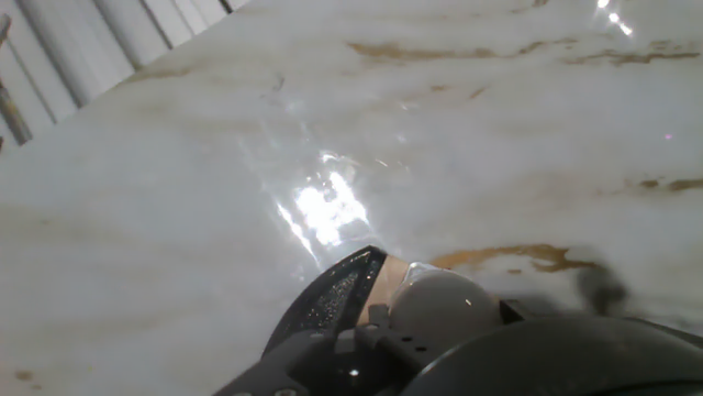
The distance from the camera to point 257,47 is 33.2 centimeters.
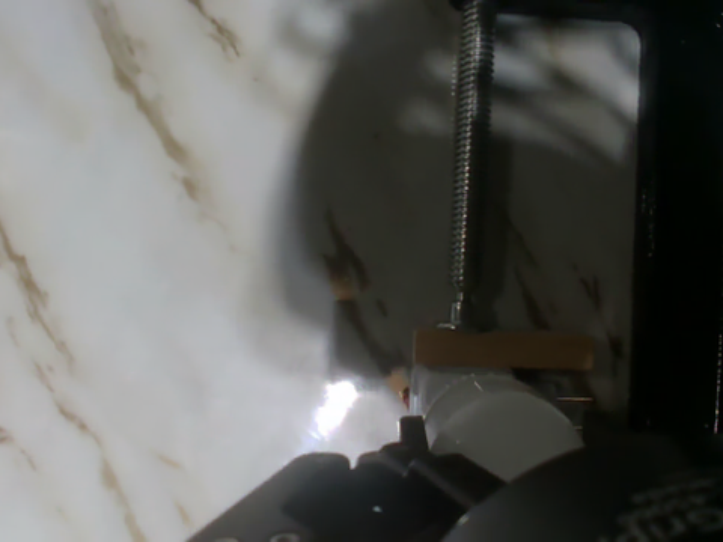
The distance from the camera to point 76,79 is 32.1 centimeters.
